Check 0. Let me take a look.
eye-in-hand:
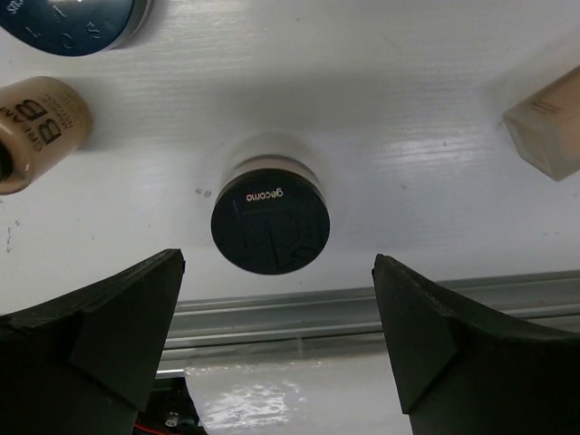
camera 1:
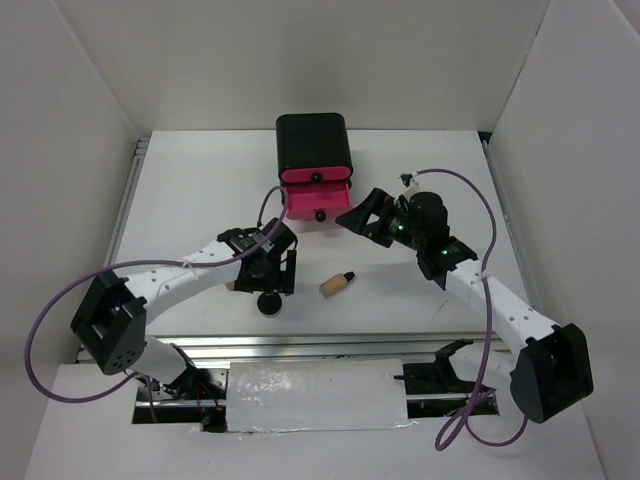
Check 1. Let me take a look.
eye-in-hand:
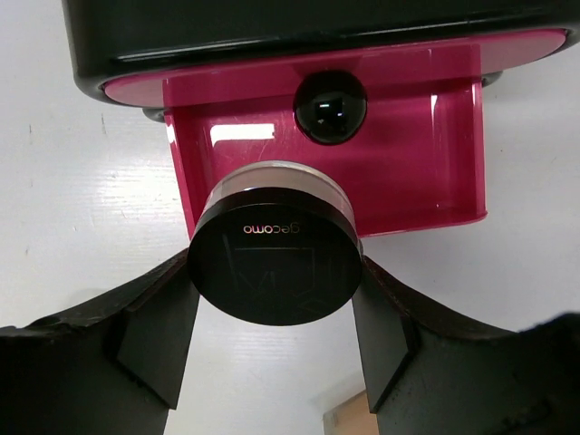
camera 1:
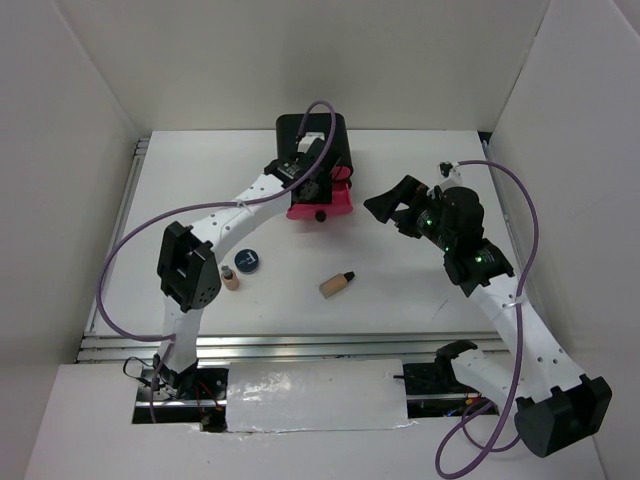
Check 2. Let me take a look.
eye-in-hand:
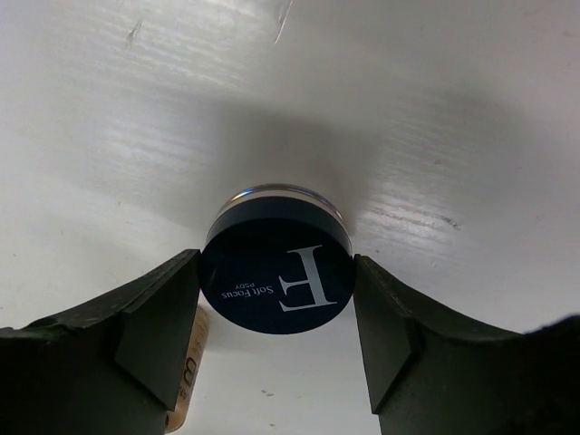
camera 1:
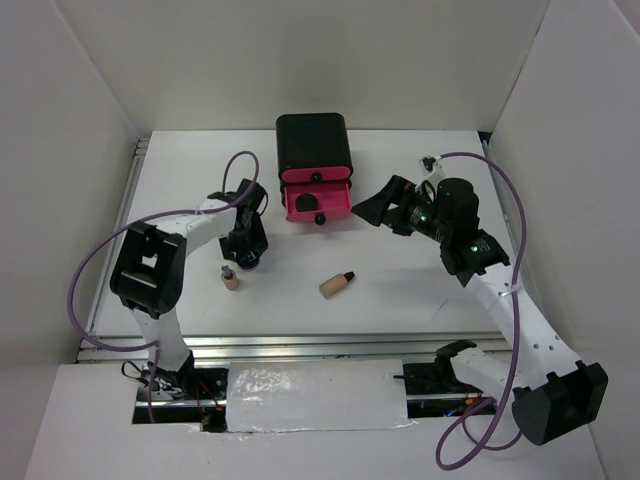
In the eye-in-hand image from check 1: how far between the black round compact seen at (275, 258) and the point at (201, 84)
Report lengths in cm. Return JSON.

{"answer_cm": 7.5}

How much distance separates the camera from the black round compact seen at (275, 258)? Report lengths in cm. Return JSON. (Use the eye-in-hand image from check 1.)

{"answer_cm": 11.9}

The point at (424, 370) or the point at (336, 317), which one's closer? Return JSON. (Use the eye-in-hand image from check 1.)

{"answer": "point at (424, 370)"}

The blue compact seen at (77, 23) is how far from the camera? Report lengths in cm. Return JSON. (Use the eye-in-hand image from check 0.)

{"answer_cm": 13.4}

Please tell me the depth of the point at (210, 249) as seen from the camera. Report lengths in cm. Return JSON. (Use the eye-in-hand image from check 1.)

{"answer_cm": 11.9}

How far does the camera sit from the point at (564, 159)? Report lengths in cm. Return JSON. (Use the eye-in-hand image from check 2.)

{"answer_cm": 13.6}

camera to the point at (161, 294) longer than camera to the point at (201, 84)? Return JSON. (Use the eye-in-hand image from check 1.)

{"answer": false}

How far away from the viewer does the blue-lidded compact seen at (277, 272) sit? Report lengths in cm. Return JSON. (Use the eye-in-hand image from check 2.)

{"answer_cm": 13.9}

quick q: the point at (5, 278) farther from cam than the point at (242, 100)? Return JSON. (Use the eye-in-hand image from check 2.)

{"answer": true}

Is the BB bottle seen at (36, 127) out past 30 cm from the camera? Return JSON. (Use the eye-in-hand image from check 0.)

{"answer": false}

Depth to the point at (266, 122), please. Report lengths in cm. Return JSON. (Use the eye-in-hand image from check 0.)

{"answer_cm": 18.2}

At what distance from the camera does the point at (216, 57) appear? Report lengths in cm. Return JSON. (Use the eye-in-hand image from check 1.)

{"answer_cm": 11.7}

